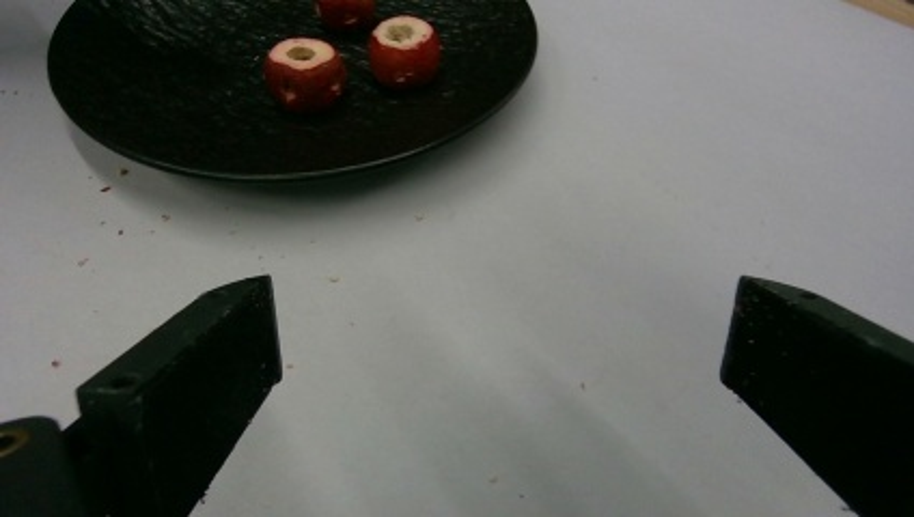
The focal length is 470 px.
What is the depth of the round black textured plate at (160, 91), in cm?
17.6
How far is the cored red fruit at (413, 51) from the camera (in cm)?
19.2
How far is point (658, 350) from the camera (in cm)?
14.7
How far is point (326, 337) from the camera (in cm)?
14.4
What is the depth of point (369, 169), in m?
0.156
